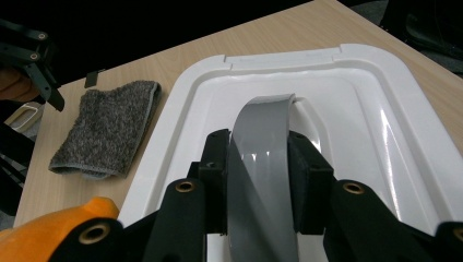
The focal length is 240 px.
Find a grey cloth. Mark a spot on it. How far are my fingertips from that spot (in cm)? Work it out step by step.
Where the fingertips would meet: at (250, 144), depth ≈ 11.2 cm
Grey cloth: at (106, 131), depth ≈ 30.9 cm
Forward = object depth - fingertip depth = 30.9 - 11.2 = 19.7 cm
Right of the fingertips ≈ -17.2 cm
Down from the fingertips ≈ -0.6 cm
Distance = √(forward² + right² + down²) = √(19.7² + (-17.2)² + (-0.6)²) = 26.2 cm
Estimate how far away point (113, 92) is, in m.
0.377
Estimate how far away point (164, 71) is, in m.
0.432
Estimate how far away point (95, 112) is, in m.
0.332
